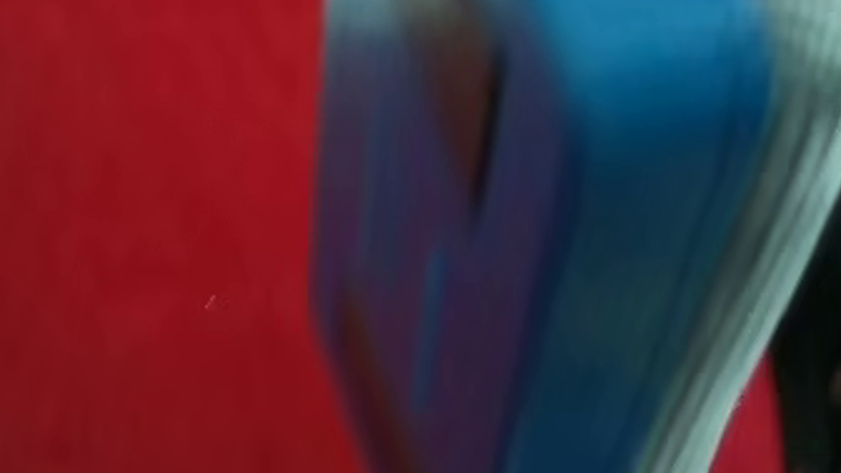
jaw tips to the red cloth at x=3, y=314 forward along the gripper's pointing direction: 31.8 cm.
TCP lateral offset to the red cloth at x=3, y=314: 9.9 cm to the left.
